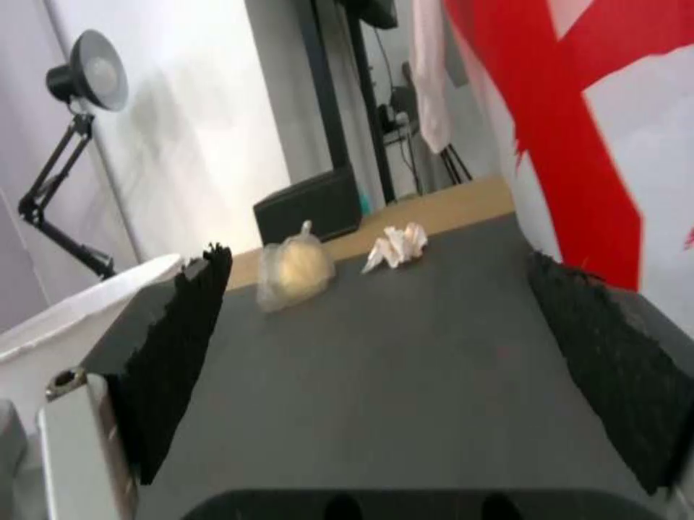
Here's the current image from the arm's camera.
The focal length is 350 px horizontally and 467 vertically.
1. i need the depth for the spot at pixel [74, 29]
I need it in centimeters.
91.0 cm
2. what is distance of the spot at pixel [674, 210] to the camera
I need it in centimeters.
13.3 cm
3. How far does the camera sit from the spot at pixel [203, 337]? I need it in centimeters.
10.5 cm
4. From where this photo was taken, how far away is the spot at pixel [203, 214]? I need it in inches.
37.3 in
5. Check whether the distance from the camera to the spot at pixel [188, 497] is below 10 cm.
no
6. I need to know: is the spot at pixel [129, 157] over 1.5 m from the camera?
no
